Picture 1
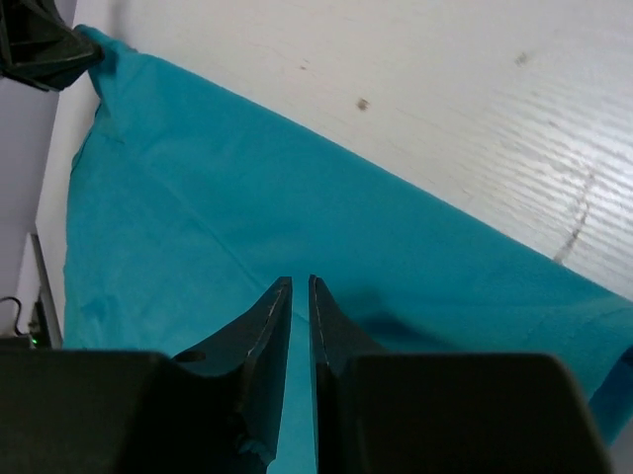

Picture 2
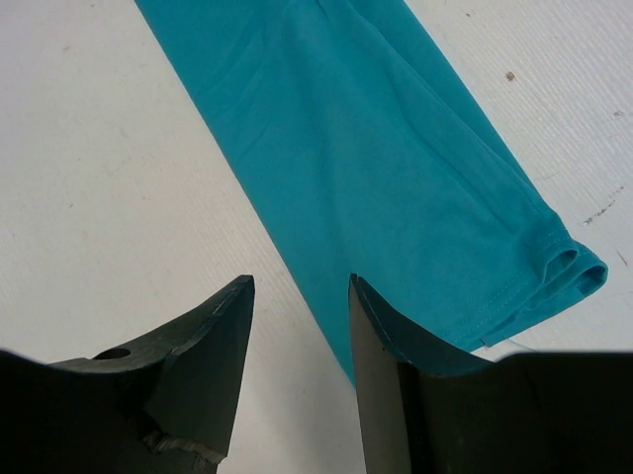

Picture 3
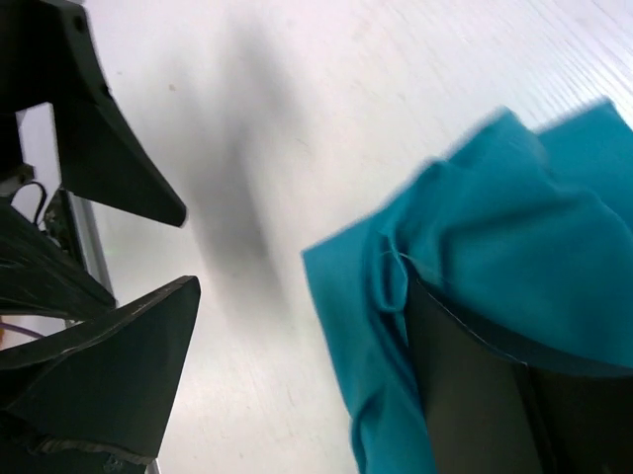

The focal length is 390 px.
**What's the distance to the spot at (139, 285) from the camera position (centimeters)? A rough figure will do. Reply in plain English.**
Estimated at 41 centimetres.

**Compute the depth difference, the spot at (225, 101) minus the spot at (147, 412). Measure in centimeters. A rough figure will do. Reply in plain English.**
22 centimetres more distance.

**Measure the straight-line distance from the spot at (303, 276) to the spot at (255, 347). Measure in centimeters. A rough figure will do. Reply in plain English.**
I'd say 8 centimetres.

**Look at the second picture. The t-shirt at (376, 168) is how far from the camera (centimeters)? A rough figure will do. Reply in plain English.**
It's roughly 28 centimetres from the lens.

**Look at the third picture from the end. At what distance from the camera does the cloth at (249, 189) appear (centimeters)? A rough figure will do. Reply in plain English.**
It's 24 centimetres away.

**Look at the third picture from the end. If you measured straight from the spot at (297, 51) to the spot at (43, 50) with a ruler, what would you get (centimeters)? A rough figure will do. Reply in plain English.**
It's about 30 centimetres.

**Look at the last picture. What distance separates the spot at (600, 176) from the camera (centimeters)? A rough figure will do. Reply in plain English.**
I'd estimate 14 centimetres.

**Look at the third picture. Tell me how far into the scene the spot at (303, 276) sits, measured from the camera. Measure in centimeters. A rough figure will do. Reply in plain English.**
About 27 centimetres.

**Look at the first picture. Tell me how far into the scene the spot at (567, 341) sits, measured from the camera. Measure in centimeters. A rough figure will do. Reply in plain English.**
It's about 12 centimetres away.

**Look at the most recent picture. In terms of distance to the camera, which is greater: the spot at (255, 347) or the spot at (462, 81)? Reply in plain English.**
Probably the spot at (255, 347).

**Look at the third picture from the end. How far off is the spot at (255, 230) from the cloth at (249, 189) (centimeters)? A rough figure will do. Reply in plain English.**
approx 3 centimetres

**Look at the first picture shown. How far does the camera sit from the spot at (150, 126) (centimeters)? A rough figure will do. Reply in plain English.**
Close to 33 centimetres.

